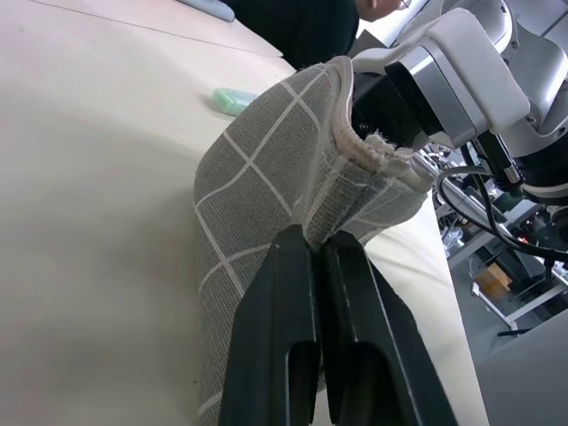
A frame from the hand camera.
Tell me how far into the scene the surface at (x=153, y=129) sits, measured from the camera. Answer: ~20 cm
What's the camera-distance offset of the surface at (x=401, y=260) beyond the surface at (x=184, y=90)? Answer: ~4 cm
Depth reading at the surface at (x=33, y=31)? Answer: ~20 cm
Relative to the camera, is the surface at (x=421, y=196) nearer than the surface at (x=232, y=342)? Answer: no
